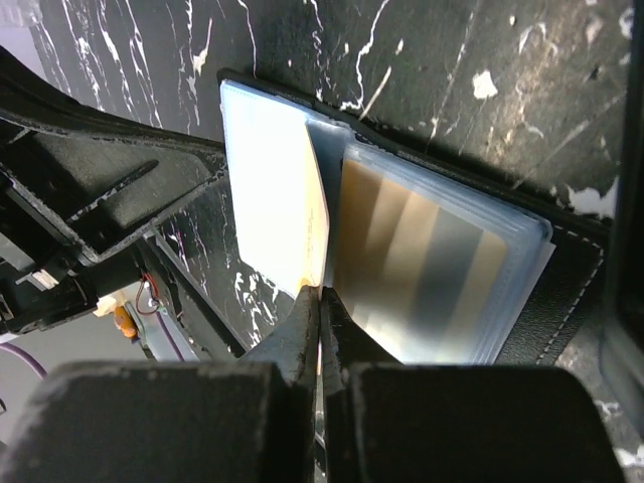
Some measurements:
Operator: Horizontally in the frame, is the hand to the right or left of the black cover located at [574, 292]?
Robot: Left
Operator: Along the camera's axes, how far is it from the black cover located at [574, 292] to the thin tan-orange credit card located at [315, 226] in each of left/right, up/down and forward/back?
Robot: 2.5 inches to the left, 0.7 inches up, 1.8 inches forward
